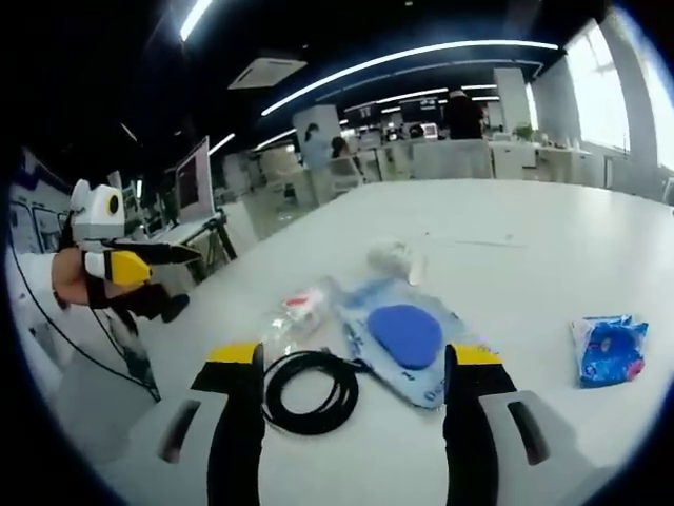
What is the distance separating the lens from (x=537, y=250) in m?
0.321

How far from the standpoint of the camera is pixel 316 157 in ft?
11.327

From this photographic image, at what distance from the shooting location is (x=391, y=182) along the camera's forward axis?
1095 millimetres

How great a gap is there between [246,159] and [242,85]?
7.388 ft

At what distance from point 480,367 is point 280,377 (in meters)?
0.229

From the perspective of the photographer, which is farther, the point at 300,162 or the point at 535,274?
the point at 300,162

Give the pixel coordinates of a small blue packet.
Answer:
(610,349)

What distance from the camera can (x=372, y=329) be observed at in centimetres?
27.2

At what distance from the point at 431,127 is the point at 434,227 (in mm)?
3067

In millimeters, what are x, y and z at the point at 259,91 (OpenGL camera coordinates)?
(-1695, 2945, -3240)

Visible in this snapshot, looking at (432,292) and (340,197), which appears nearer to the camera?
(432,292)

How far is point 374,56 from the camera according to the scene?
280.1 cm

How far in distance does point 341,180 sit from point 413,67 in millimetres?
3315

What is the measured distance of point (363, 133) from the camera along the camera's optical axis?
10.973 ft

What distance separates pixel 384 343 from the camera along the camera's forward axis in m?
0.246

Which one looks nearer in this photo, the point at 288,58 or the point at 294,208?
the point at 288,58

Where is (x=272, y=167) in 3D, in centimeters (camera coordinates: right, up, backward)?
(-179.7, 185.9, -480.2)

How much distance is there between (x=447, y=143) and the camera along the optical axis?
105.0 centimetres
